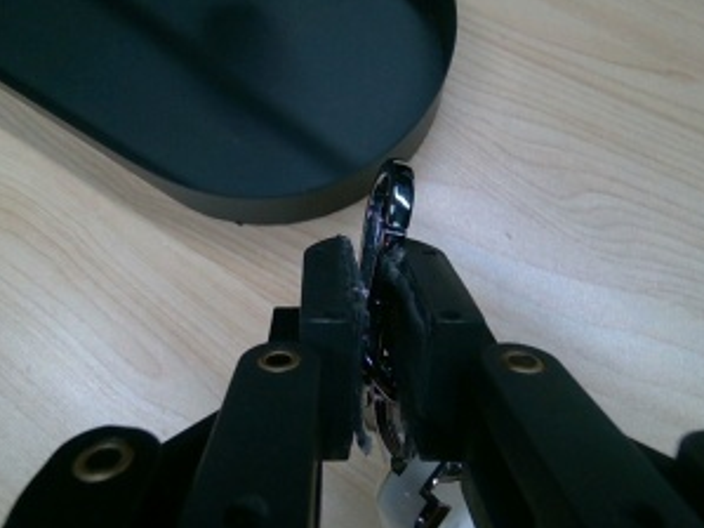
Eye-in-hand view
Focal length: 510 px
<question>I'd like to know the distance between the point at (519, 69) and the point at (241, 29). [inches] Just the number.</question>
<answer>5.0</answer>
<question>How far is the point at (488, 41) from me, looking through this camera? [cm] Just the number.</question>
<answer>23.3</answer>
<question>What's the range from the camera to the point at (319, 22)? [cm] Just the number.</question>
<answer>23.5</answer>
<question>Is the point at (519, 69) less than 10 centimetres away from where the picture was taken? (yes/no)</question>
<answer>No.</answer>
